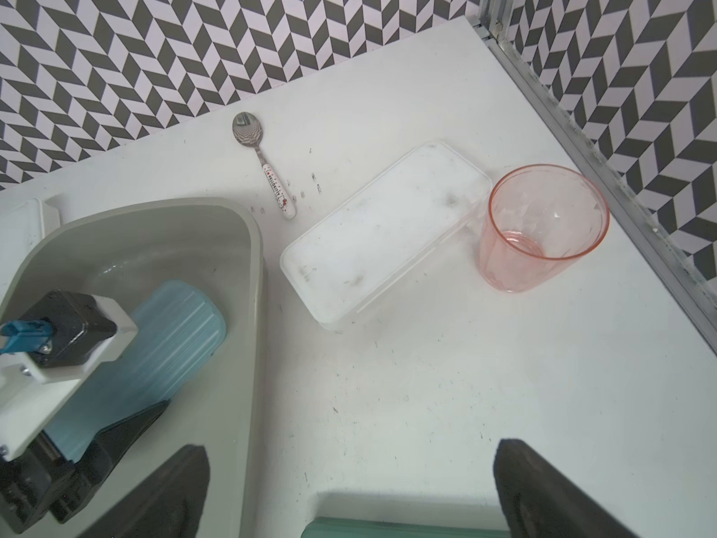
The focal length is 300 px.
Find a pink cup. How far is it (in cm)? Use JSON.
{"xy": [545, 228], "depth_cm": 26.1}
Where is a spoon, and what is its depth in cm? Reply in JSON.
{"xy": [265, 168], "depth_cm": 37.0}
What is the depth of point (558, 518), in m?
0.063
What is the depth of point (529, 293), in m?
0.270
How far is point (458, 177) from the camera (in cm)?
29.8
